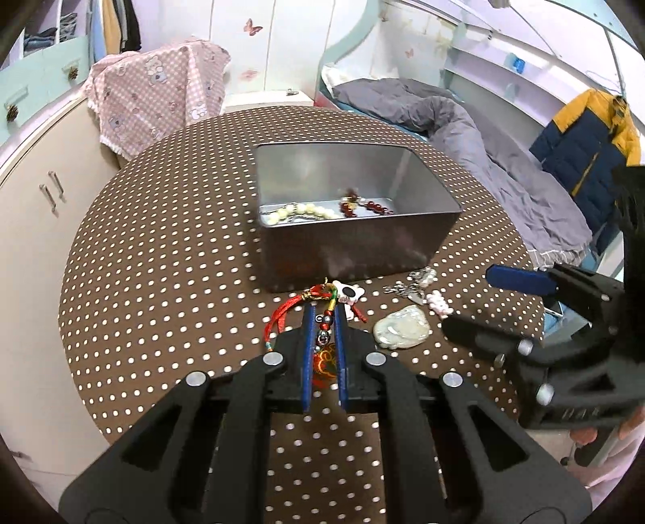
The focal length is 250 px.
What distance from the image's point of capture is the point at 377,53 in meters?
1.415

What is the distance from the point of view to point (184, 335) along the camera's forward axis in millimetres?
141

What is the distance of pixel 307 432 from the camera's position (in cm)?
11.6

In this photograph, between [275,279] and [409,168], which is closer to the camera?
[275,279]

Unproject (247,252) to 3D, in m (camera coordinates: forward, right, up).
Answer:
(0.194, -0.061, -0.003)

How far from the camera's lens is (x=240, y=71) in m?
1.273

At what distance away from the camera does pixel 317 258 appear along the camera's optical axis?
0.155 metres

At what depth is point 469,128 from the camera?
2.704 ft

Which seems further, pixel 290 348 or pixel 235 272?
pixel 235 272

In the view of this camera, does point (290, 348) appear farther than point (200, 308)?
No

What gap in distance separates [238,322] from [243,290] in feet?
0.084

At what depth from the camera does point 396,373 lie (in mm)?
70

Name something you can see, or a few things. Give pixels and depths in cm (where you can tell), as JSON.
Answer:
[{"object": "grey duvet", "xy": [504, 149], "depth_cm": 95.7}, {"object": "pearl strand", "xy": [298, 212]}, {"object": "cabinet", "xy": [32, 210]}, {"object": "dark metal box", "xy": [355, 246], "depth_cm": 15.5}, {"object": "pink cloth", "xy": [157, 105], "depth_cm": 70.5}, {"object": "tassel", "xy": [325, 335], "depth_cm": 12.5}]

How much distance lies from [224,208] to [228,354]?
137mm

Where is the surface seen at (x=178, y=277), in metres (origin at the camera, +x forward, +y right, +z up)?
(0.168, -0.113, -0.022)

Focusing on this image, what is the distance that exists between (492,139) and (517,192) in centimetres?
44.5

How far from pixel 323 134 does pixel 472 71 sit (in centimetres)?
199.8

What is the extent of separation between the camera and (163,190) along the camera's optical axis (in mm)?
229
